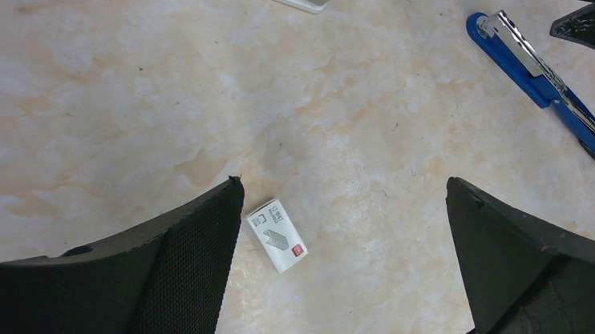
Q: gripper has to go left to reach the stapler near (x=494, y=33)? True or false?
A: false
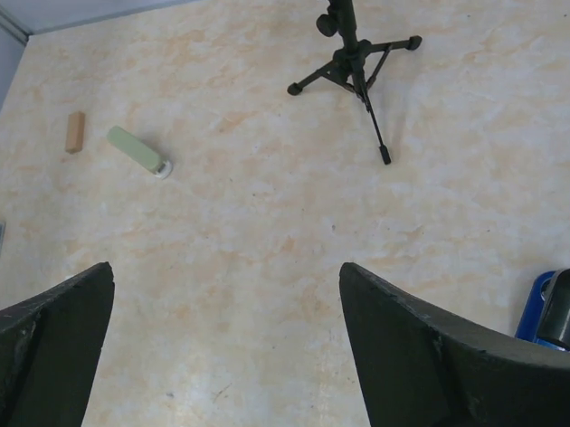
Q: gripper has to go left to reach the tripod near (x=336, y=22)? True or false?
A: false
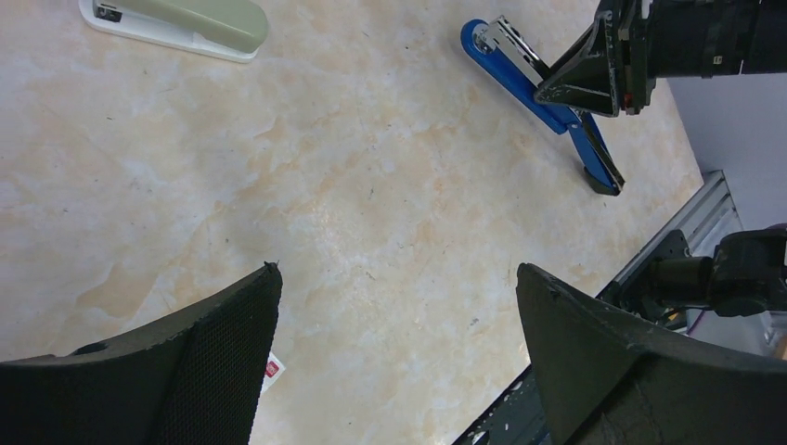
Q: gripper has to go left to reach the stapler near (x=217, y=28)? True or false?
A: true
